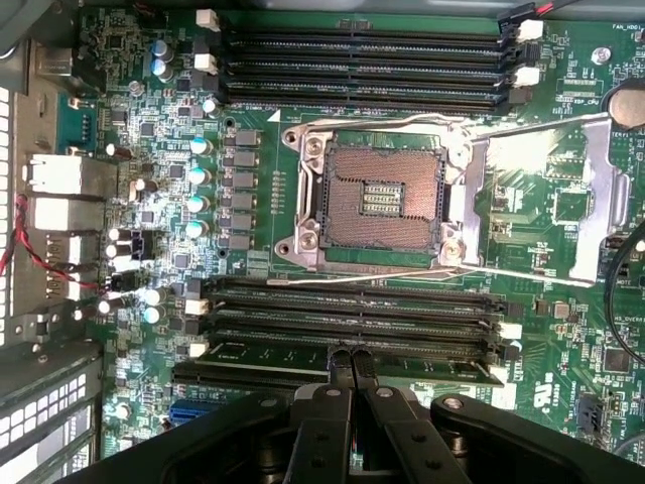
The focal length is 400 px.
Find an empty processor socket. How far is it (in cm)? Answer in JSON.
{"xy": [381, 197], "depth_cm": 19.6}
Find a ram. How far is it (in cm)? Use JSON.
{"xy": [252, 356], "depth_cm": 18.3}
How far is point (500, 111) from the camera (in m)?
0.186
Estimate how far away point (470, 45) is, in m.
0.188
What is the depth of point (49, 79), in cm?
18.5
